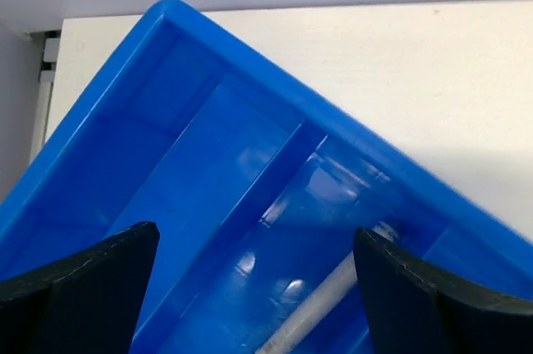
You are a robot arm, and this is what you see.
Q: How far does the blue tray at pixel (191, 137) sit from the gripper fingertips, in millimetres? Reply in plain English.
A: Measured at the fingertips, my distance to the blue tray at pixel (191, 137) is 121 millimetres.
